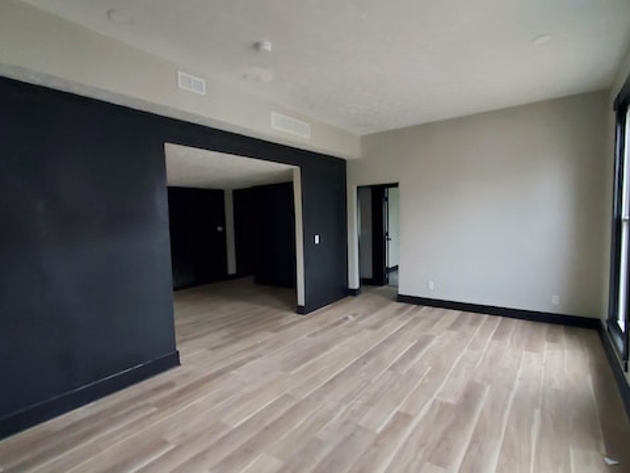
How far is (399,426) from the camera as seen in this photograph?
232 cm

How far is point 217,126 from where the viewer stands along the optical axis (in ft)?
11.9

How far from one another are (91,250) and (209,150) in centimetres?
157

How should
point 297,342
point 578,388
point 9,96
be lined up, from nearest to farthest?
point 9,96
point 578,388
point 297,342

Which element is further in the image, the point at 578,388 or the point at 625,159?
the point at 625,159

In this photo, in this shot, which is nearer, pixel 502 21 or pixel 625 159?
pixel 502 21

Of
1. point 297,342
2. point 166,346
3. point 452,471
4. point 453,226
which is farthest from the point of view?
point 453,226

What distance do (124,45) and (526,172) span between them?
4.80 m

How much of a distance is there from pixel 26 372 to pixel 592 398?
4.31 metres

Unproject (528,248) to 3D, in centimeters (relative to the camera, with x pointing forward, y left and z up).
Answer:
(450, -292, -17)

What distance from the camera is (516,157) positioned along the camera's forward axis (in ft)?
14.8

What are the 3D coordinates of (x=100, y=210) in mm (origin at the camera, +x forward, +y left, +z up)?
(2808, 1815, 215)

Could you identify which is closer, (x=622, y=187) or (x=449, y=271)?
(x=622, y=187)

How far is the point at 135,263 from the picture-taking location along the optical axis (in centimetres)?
307

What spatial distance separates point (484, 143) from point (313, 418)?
428 centimetres

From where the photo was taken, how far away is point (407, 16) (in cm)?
235

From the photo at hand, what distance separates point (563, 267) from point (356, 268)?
3.11 m

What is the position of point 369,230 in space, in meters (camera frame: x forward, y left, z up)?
(7.03, -1.17, 0.12)

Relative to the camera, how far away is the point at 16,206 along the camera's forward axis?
236 centimetres

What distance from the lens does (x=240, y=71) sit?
10.5 ft

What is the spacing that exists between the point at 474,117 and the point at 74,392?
18.3 feet

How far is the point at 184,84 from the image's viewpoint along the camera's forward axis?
307 cm

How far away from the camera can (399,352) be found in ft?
11.7
